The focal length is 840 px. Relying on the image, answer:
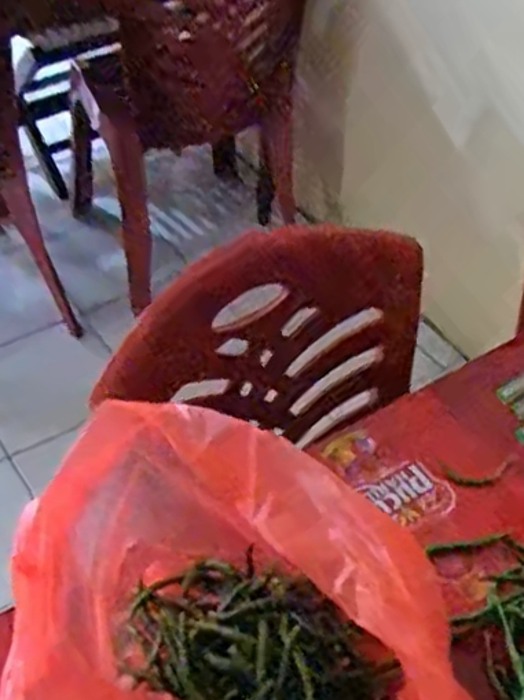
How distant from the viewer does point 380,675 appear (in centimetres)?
59.7

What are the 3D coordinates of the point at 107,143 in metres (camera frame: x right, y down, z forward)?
(-0.397, -0.535, 2.212)

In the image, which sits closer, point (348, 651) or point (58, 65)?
point (348, 651)

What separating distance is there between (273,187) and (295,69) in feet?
1.490

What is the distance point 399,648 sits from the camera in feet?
1.684

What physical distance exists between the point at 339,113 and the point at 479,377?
4.367 ft

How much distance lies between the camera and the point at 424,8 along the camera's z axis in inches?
74.06

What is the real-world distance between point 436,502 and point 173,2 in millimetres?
1260

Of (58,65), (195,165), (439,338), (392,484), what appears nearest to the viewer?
(392,484)

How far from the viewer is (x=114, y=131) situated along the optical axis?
216.5 centimetres

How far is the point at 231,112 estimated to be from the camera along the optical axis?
1988 mm

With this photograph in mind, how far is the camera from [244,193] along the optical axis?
232.4 cm

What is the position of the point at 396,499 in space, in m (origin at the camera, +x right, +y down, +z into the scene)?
(0.122, 0.136, 0.760)

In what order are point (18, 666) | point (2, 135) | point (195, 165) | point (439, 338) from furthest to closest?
point (195, 165), point (2, 135), point (439, 338), point (18, 666)

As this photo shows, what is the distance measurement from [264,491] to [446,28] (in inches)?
64.61

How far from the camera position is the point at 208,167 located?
7.470 ft

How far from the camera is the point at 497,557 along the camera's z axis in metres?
0.702

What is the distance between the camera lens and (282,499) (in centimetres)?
55.8

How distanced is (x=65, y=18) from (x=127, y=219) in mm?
751

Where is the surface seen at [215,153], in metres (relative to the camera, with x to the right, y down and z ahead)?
(-0.121, -0.514, 2.212)

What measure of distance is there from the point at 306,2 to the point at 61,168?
0.851m

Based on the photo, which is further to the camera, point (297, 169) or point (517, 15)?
point (297, 169)

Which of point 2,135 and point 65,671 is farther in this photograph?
point 2,135
